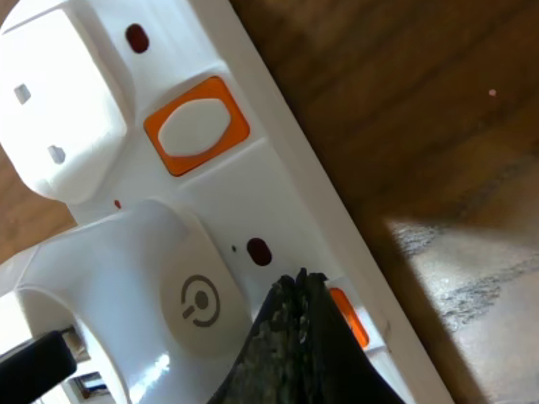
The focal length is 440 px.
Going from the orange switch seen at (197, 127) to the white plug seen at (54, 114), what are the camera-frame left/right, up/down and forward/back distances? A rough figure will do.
left: 4 cm, up: 0 cm, forward: 1 cm
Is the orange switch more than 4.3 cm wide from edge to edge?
nope
